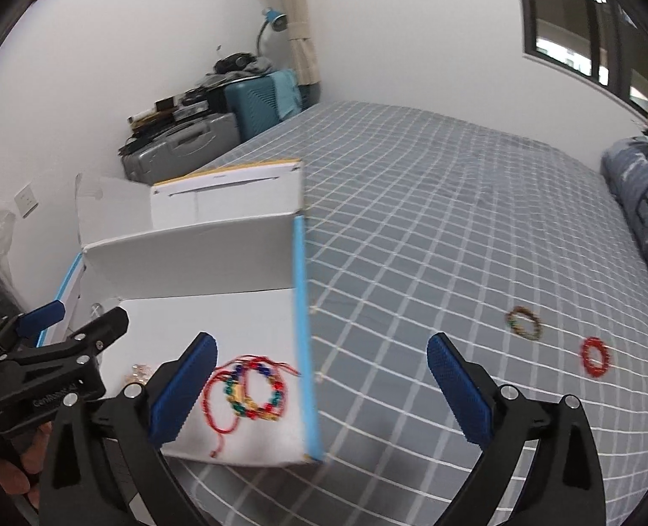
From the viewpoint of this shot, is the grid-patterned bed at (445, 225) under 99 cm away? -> yes
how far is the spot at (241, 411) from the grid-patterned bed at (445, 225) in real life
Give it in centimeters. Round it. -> Roughly 45 cm.
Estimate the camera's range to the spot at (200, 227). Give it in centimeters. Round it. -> Somewhere near 27 cm.
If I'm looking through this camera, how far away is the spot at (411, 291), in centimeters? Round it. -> Its depth is about 34 cm.
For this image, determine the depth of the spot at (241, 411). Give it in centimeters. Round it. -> Looks like 24 cm.
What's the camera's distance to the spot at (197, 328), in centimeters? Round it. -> It's 31 cm away.
